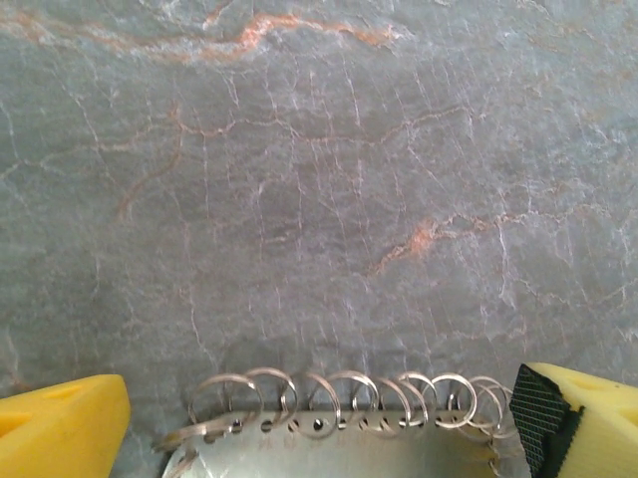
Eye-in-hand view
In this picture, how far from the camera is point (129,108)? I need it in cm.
The camera sees point (129,108) at a depth of 12.5 centimetres.
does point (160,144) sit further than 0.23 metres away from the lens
no
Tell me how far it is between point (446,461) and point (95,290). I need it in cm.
The 3D distance between point (446,461) and point (95,290) comes to 15.5 centimetres.
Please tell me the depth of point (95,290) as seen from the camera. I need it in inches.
The distance from the camera to point (95,290) is 4.4 inches.
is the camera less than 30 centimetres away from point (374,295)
yes
